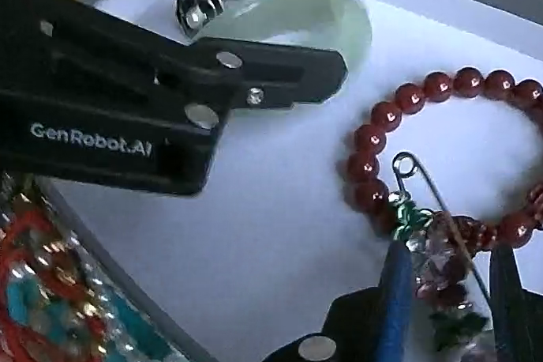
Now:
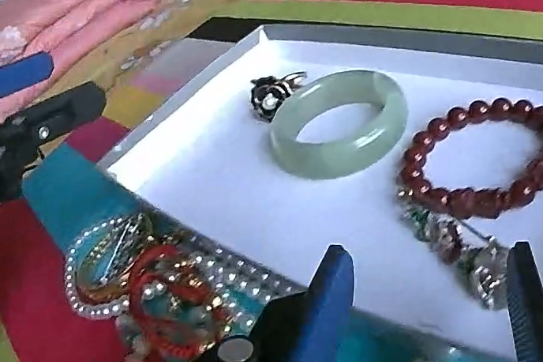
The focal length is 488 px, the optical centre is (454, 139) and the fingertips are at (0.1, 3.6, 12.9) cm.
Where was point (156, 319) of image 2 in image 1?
[18, 326]
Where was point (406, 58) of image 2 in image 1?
out of view
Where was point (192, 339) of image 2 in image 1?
[60, 360]
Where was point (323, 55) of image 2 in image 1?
out of view
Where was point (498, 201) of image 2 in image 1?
[480, 241]
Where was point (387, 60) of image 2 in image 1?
out of view
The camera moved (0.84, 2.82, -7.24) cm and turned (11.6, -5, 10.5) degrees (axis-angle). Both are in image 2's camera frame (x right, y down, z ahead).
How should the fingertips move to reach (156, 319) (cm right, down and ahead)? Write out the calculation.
In image 1: (18, 326)
Lens distortion: too large to triangulate
Depth by eye: about 17.3 cm
Right of the camera: about -13.0 cm
Down from the camera: about 7.9 cm
Offset = (right, down, depth) - fingertips = (-13.0, 7.9, 17.3) - (0.1, 3.6, 12.9) = (-13.1, 4.3, 4.4) cm
Between the fingers? no
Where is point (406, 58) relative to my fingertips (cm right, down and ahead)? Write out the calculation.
In image 1: out of view, so can't triangulate
Depth by eye: about 30.6 cm
Right of the camera = (x - centre x) * depth / focal length = (406 - 454) * 30.6 / 488 = -3.0 cm
Down from the camera = (y - centre y) * depth / focal length = (58 - 139) * 30.6 / 488 = -5.1 cm
Offset = (right, down, depth) - fingertips = (-3.0, -5.1, 30.6) - (0.1, 3.6, 12.9) = (-3.1, -8.7, 17.7) cm
Between the fingers? no
